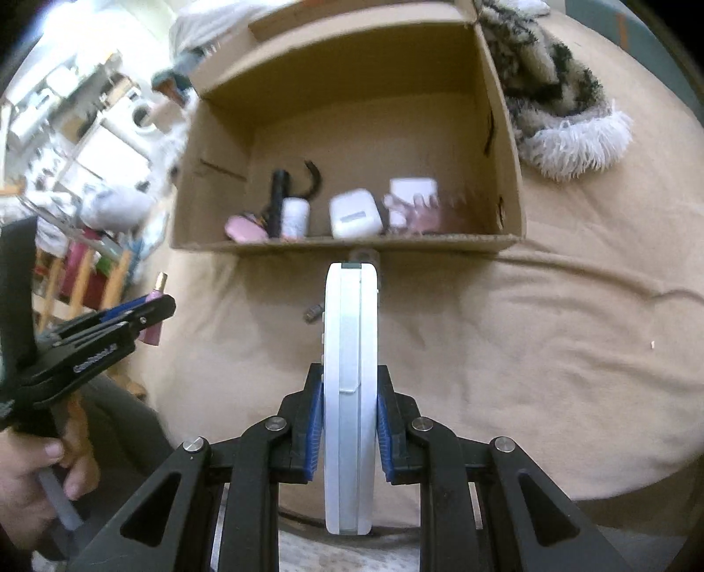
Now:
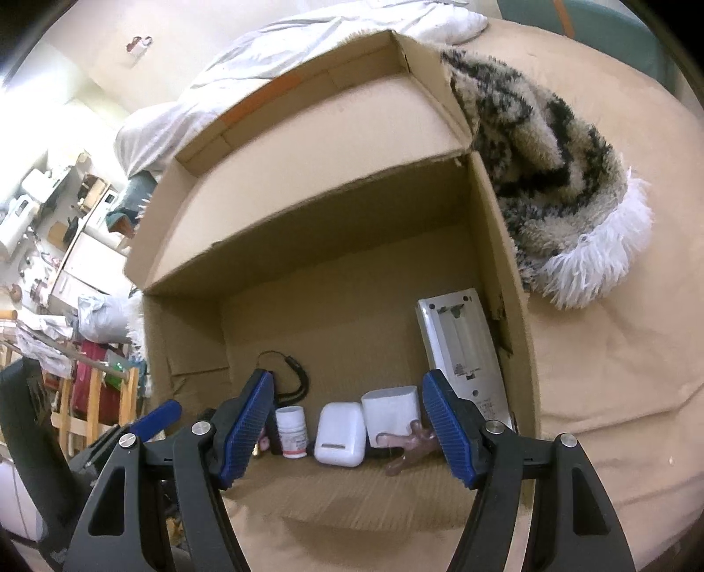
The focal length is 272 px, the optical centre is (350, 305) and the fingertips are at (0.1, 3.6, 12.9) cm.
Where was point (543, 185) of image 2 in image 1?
[542, 100]
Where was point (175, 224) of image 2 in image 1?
[241, 60]
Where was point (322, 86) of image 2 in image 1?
out of view
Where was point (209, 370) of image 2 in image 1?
[231, 173]
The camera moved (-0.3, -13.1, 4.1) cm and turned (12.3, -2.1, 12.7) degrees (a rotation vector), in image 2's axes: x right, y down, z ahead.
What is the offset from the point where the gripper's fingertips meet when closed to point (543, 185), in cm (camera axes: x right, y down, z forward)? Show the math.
Same point in image 1: (542, 100)
Lens distortion: too large to triangulate
Depth by eye ≈ 18.9 cm
Right of the camera ≈ 18.1 cm
Down from the camera ≈ -11.3 cm
Offset = (right, down, depth) - fingertips = (18.1, -11.3, 18.9) - (0.1, 3.6, 12.9) = (18.0, -14.9, 6.0) cm
Would the fingertips close on that exact spot? no
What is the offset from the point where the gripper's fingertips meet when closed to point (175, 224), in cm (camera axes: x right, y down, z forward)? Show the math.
Same point in image 1: (241, 60)
Lens distortion: too large to triangulate
Depth by eye ≈ 23.0 cm
Right of the camera ≈ -18.1 cm
Down from the camera ≈ -8.4 cm
Offset = (right, down, depth) - fingertips = (-18.1, -8.4, 23.0) - (0.1, 3.6, 12.9) = (-18.2, -12.0, 10.1) cm
Would the fingertips close on that exact spot? no
